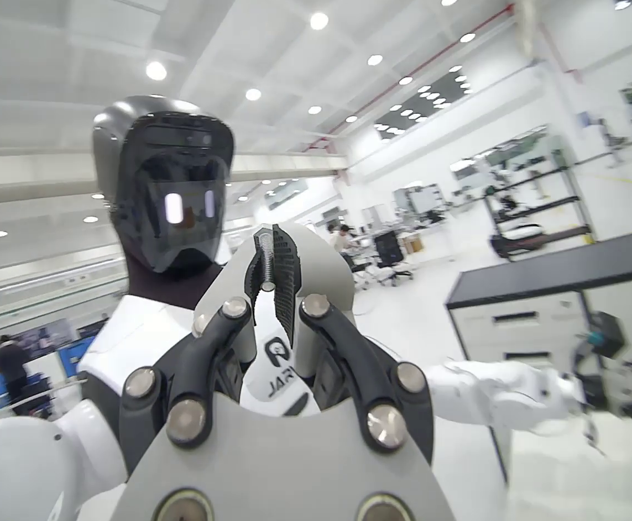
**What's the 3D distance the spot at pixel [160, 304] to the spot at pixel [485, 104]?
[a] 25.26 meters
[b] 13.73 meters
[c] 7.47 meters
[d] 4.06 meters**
c

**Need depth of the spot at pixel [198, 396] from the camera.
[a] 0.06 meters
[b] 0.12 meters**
a

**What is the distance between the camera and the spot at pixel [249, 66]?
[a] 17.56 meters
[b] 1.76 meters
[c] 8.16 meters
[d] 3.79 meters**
d

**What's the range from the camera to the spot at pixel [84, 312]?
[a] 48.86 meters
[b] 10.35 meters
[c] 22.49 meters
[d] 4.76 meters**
d

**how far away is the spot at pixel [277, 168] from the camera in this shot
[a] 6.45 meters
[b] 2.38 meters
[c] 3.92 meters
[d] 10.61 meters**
a

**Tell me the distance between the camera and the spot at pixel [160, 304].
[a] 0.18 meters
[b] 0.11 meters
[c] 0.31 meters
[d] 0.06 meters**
c

